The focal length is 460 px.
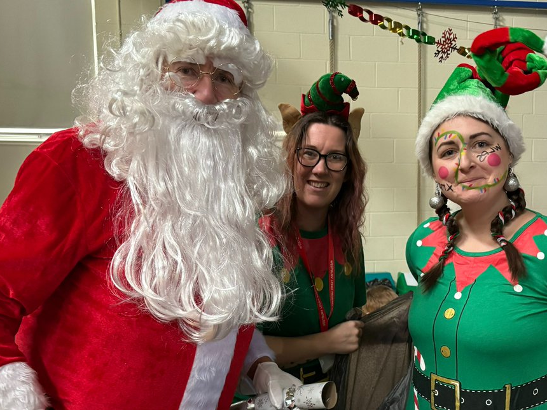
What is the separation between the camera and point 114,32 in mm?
3446

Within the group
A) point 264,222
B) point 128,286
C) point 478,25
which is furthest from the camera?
point 478,25

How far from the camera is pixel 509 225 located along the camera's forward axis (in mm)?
1228

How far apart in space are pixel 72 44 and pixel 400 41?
2332mm

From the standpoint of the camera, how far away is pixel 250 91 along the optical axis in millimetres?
1250

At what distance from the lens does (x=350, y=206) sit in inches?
66.5

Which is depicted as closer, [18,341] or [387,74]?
[18,341]

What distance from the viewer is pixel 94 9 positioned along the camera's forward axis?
11.1 feet

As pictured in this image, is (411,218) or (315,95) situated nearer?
(315,95)

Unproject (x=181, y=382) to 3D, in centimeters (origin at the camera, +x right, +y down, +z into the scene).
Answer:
(-21, 41, 108)

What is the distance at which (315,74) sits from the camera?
3534 mm

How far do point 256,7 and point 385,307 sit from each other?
8.76 ft

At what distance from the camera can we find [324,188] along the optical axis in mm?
1571

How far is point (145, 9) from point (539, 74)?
2992 millimetres

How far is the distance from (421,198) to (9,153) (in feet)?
9.37

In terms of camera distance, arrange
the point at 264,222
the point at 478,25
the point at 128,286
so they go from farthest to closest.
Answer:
the point at 478,25, the point at 264,222, the point at 128,286

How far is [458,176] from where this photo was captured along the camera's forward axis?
1.20 metres

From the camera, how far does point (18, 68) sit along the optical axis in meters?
2.77

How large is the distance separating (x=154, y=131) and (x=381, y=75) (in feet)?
9.28

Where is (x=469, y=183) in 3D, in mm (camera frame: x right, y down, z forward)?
(528, -58, 1196)

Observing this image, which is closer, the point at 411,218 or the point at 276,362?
the point at 276,362

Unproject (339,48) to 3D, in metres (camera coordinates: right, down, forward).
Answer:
(0.52, -1.21, 3.53)

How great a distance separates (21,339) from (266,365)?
63 cm
